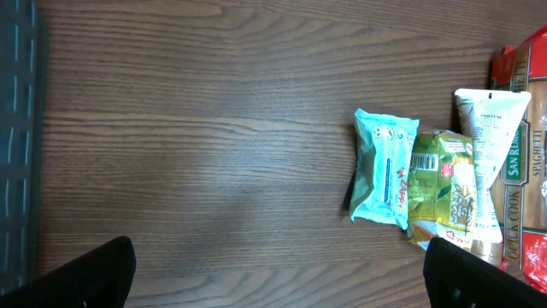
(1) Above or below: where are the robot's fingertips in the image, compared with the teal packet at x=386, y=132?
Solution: Below
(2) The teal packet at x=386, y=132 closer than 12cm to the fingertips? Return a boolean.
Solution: False
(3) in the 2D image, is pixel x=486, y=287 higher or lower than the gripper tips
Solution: Lower
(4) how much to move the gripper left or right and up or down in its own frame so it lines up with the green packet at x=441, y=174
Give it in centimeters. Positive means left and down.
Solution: -19.0, 8.7
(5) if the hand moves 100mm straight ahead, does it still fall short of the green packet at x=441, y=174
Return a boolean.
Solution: True
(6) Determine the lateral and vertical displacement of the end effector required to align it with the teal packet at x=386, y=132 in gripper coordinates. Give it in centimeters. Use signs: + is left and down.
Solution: -12.3, 3.9
